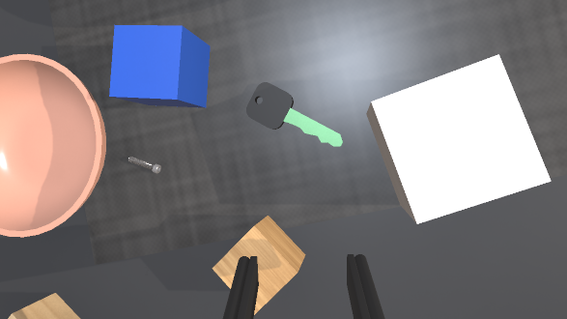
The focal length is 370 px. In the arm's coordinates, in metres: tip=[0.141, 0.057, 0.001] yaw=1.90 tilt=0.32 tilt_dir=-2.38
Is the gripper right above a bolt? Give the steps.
Bolt: pixel (146, 164)
Spot straight below the gripper: (315, 238)
Error right in the image ≈ -0.089 m
Error up in the image ≈ 0.038 m
Image right, in the arm's axes = (cos(yaw), sin(yaw)) = (cos(1.90), sin(1.90)) = (-0.323, 0.946)
Image up, in the arm's axes = (-sin(yaw), cos(yaw)) = (-0.946, -0.323)
Move = error right × image right + error up × image up = -0.089 × (-0.323, 0.946) + 0.038 × (-0.946, -0.323) = (-0.007, -0.096) m
Goal = tip + move = (0.141, 0.057) + (-0.007, -0.096) = (0.134, -0.039) m
Length of the move = √((-0.007)² + (-0.096)²) = 0.096 m
Lined up (within 0.02 m)? 0.096 ≥ 0.02, so no
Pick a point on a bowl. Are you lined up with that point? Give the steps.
Bowl: pixel (39, 145)
Spot straight below the gripper: (315, 238)
Error right in the image ≈ -0.152 m
Error up in the image ≈ 0.049 m
Image right, in the arm's axes = (cos(yaw), sin(yaw)) = (cos(1.90), sin(1.90)) = (-0.323, 0.946)
Image up, in the arm's axes = (-sin(yaw), cos(yaw)) = (-0.946, -0.323)
Move = error right × image right + error up × image up = -0.152 × (-0.323, 0.946) + 0.049 × (-0.946, -0.323) = (0.003, -0.160) m
Goal = tip + move = (0.141, 0.057) + (0.003, -0.160) = (0.144, -0.103) m
Length of the move = √(0.003² + (-0.160)²) = 0.160 m
Lined up (within 0.02 m)? 0.160 ≥ 0.02, so no
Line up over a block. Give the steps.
Block: pixel (270, 257)
Spot straight below the gripper: (315, 238)
Error right in the image ≈ -0.017 m
Error up in the image ≈ -0.003 m
Image right, in the arm's axes = (cos(yaw), sin(yaw)) = (cos(1.90), sin(1.90)) = (-0.323, 0.946)
Image up, in the arm's axes = (-sin(yaw), cos(yaw)) = (-0.946, -0.323)
Move = error right × image right + error up × image up = -0.017 × (-0.323, 0.946) + (-0.003) × (-0.946, -0.323) = (0.008, -0.015) m
Goal = tip + move = (0.141, 0.057) + (0.008, -0.015) = (0.149, 0.042) m
Length of the move = √(0.008² + (-0.015)²) = 0.017 m
Lined up to begin with (within 0.02 m)? 0.017 < 0.02, so yes
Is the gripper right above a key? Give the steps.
Key: pixel (283, 112)
Spot straight below the gripper: (315, 238)
Error right in the image ≈ -0.014 m
Error up in the image ≈ 0.063 m
Image right, in the arm's axes = (cos(yaw), sin(yaw)) = (cos(1.90), sin(1.90)) = (-0.323, 0.946)
Image up, in the arm's axes = (-sin(yaw), cos(yaw)) = (-0.946, -0.323)
Move = error right × image right + error up × image up = -0.014 × (-0.323, 0.946) + 0.063 × (-0.946, -0.323) = (-0.055, -0.034) m
Goal = tip + move = (0.141, 0.057) + (-0.055, -0.034) = (0.086, 0.023) m
Length of the move = √((-0.055)² + (-0.034)²) = 0.065 m
Lined up (within 0.02 m)? 0.065 ≥ 0.02, so no
